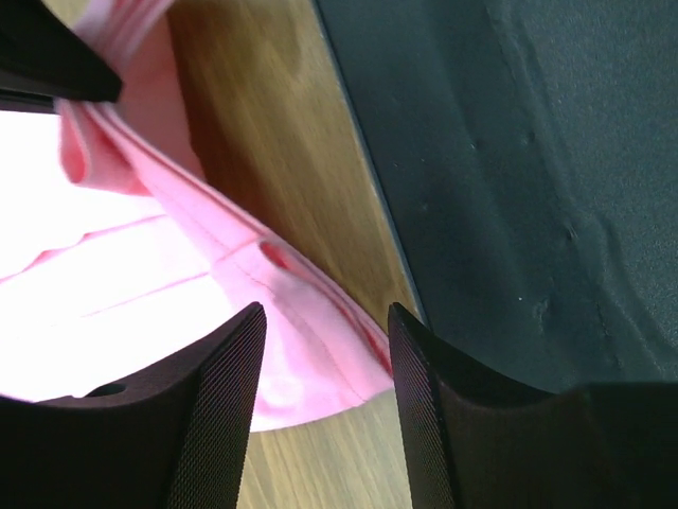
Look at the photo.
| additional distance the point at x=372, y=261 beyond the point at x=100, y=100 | 4 centimeters |
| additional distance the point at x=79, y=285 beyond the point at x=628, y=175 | 14 centimeters |
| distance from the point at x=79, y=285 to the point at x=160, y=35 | 17 centimeters |
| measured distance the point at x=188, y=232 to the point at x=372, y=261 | 7 centimeters |
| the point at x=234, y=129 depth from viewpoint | 20 centimeters |
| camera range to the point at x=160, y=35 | 18 centimeters |
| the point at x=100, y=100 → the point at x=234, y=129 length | 7 centimeters |
